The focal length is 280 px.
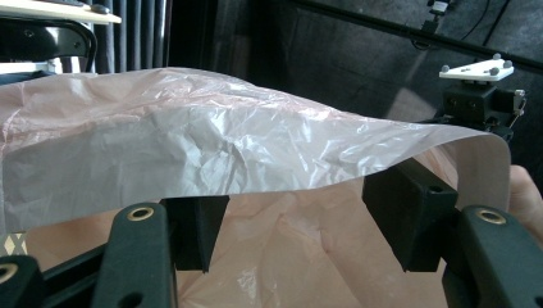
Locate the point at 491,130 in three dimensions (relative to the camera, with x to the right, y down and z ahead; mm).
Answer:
(203, -22, 255)

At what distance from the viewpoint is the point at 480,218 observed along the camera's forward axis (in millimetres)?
65

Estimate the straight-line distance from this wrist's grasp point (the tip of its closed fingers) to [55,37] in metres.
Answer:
1.200

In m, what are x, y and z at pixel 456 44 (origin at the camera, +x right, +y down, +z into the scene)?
(0.682, -0.406, 1.017)

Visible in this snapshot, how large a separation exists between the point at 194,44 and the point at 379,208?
1503 mm

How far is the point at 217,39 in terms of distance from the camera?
4.904ft

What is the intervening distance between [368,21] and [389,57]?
0.582ft

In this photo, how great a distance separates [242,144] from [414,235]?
5.4cm

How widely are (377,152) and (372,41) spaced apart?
49.39 inches

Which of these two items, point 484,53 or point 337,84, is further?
point 337,84

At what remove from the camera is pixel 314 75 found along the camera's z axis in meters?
1.347

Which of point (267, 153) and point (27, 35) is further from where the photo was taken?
point (27, 35)

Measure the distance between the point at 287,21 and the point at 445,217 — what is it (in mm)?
1391

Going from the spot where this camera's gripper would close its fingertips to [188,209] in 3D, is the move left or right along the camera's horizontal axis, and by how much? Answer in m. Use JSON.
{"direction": "left", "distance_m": 0.033}

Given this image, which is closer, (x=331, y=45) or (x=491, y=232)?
(x=491, y=232)

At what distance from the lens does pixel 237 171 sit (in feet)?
0.264

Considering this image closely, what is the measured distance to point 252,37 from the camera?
142.6 cm

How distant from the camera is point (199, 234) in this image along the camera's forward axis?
8.0 centimetres

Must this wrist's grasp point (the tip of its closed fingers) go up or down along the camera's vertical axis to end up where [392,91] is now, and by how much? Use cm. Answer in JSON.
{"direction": "up", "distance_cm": 28.3}

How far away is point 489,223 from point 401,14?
1.308 meters

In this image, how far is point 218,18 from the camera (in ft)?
4.732

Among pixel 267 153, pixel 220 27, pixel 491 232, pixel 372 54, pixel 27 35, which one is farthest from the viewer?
pixel 220 27

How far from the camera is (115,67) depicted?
210.1 cm

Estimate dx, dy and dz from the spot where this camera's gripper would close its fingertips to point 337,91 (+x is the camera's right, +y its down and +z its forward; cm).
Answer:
(30.5, -30.6, 121.4)

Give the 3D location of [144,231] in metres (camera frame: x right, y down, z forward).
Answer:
(-0.030, 0.018, 0.065)

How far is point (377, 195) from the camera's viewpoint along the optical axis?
96mm

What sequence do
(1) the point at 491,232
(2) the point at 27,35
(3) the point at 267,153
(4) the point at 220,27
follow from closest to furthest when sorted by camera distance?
(1) the point at 491,232
(3) the point at 267,153
(2) the point at 27,35
(4) the point at 220,27
